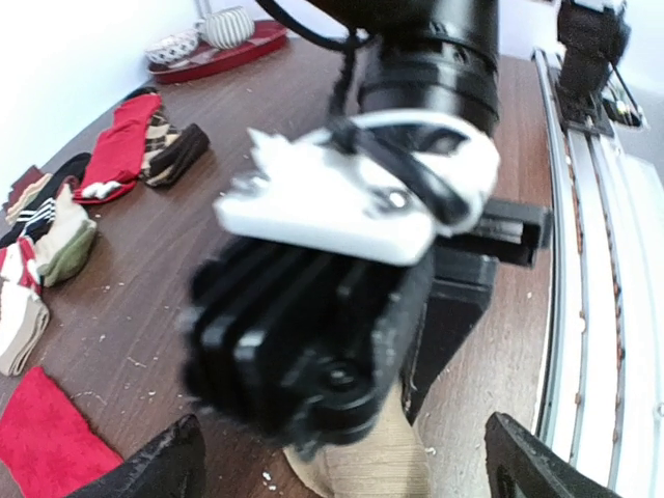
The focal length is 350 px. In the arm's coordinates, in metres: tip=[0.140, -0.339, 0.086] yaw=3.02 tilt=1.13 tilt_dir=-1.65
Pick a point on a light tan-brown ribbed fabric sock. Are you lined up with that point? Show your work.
Light tan-brown ribbed fabric sock: pixel (384, 466)
Where the gripper would land if lowered straight down: (344, 437)
Gap right in the picture ~ 0.011 m
Gap up in the picture ~ -0.006 m
Picture right, in the arm's axes = (cos(yaw), sin(yaw)) = (cos(3.02), sin(3.02)) = (-0.993, 0.121)
Picture up, in the arm's axes = (-sin(yaw), cos(yaw)) = (-0.121, -0.993)
Move = gap right * picture right + gap up * picture up = 0.011 * (-0.993, 0.121) + (-0.006) * (-0.121, -0.993) = (-0.010, 0.007) m
Target = tip + move = (0.140, -0.339) + (-0.010, 0.007) = (0.130, -0.332) m
Distance to move = sqrt((-0.010)**2 + 0.007**2) = 0.012 m
Lined up (within 0.02 m)? 0.012 < 0.02, so yes
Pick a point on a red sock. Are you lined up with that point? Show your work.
Red sock: pixel (114, 168)
Where the gripper would land if lowered straight down: (344, 437)
Gap right in the picture ~ -0.268 m
Gap up in the picture ~ 0.267 m
Picture right, in the arm's axes = (cos(yaw), sin(yaw)) = (cos(3.02), sin(3.02)) = (-0.993, 0.121)
Picture up, in the arm's axes = (-sin(yaw), cos(yaw)) = (-0.121, -0.993)
Move = gap right * picture right + gap up * picture up = -0.268 * (-0.993, 0.121) + 0.267 * (-0.121, -0.993) = (0.234, -0.298) m
Target = tip + move = (0.140, -0.339) + (0.234, -0.298) = (0.374, -0.637) m
Distance to move = sqrt(0.234**2 + (-0.298)**2) = 0.379 m
Lined up (within 0.02 m)? 0.379 >= 0.02, so no
